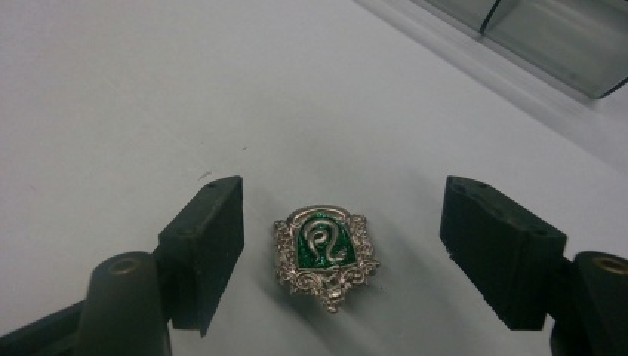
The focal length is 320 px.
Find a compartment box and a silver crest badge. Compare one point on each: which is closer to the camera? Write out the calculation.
Compartment box: at (547, 37), depth ≈ 16.2 cm
Silver crest badge: at (323, 254), depth ≈ 10.7 cm
Depths: 10.7 < 16.2
Answer: silver crest badge
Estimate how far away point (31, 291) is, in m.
0.107
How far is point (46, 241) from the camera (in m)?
0.114
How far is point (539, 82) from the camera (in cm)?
15.7
